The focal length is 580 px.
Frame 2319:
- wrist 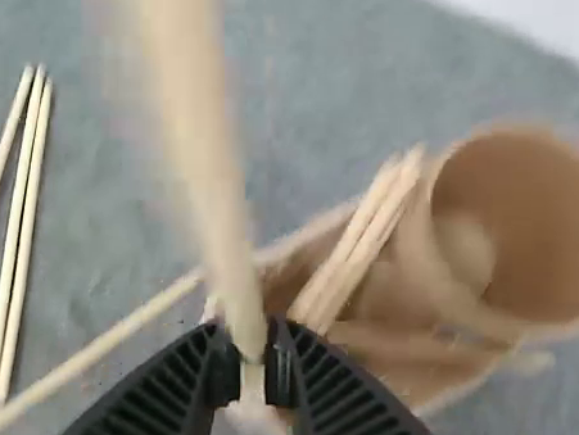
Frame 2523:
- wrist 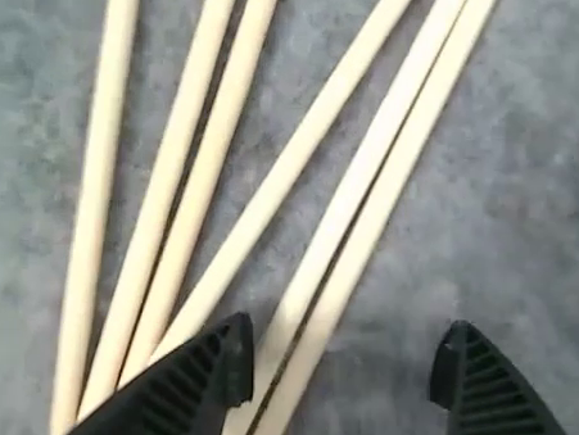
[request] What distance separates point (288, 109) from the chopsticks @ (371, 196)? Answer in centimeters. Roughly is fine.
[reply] About 3 cm
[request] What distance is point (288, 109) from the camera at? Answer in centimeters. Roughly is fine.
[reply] About 13 cm
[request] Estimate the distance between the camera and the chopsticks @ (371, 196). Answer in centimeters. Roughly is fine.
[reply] About 13 cm
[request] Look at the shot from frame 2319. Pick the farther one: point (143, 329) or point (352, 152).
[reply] Point (352, 152)
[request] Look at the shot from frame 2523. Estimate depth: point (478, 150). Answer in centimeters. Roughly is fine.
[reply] About 13 cm
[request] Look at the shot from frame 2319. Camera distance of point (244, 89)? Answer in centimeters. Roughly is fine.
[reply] About 39 cm
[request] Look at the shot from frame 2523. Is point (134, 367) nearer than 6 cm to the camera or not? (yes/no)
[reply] No
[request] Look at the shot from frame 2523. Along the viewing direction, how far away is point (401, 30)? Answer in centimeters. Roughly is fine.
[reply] About 13 cm
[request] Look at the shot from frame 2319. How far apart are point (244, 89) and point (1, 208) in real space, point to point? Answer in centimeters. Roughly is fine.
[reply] About 16 cm
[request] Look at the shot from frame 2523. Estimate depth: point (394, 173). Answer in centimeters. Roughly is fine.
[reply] About 13 cm
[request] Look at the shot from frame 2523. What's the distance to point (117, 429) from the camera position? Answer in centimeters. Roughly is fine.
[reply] About 9 cm
